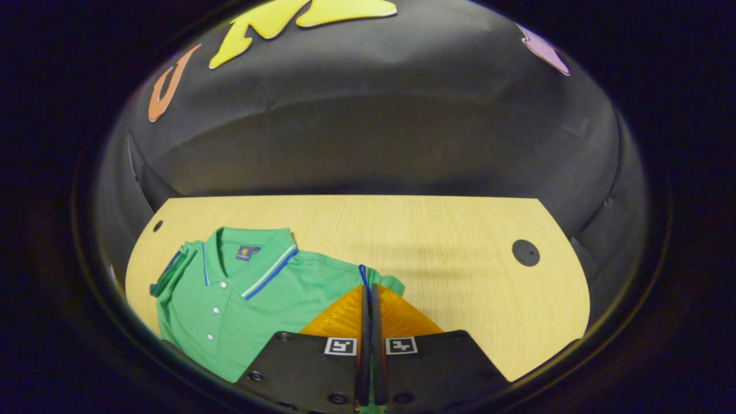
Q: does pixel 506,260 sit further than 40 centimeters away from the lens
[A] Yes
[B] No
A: B
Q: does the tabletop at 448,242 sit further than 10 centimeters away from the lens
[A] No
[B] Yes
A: B
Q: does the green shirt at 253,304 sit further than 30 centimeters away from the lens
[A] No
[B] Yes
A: A
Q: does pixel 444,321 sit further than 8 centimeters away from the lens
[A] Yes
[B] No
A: A
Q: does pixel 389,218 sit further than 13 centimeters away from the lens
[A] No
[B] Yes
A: B
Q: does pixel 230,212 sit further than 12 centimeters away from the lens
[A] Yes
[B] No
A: A
